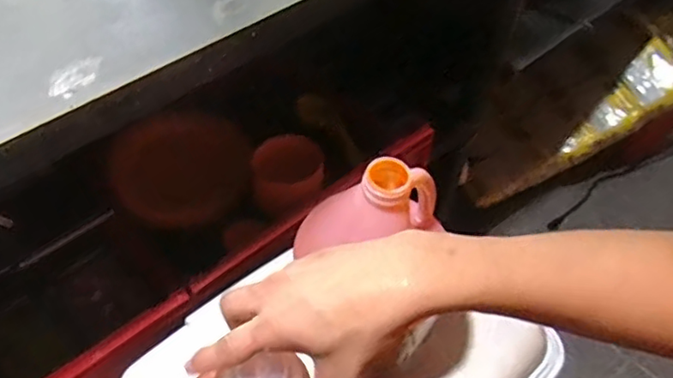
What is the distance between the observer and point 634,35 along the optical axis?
160.5cm

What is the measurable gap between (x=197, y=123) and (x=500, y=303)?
0.85 metres

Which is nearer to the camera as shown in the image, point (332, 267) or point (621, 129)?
point (332, 267)

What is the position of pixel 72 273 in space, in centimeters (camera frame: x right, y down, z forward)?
(-37.2, 12.0, 79.7)

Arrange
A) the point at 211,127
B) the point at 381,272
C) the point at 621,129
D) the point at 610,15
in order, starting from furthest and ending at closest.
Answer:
1. the point at 621,129
2. the point at 610,15
3. the point at 211,127
4. the point at 381,272

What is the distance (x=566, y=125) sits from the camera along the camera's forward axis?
66.57 inches

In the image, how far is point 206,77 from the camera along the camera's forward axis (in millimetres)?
1098

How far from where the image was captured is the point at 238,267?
2.535ft

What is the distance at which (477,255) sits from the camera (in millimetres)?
357

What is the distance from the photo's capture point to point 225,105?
1.11 metres

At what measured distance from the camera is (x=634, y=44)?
1.62 metres

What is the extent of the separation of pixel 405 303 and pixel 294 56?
842mm

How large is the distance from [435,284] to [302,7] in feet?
2.83

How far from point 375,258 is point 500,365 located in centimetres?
37.1

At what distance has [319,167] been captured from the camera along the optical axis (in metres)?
0.89

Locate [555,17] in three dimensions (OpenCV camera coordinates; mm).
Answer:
(388, -308, 1120)

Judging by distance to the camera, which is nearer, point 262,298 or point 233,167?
point 262,298

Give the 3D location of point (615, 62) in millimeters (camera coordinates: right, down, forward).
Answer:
(710, -328, 1632)

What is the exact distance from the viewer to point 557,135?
5.579 feet

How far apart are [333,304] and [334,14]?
85.3 centimetres

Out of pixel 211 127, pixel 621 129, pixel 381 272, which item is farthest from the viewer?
pixel 621 129

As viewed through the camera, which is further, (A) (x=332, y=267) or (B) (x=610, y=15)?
(B) (x=610, y=15)

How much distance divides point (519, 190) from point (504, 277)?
4.655 ft
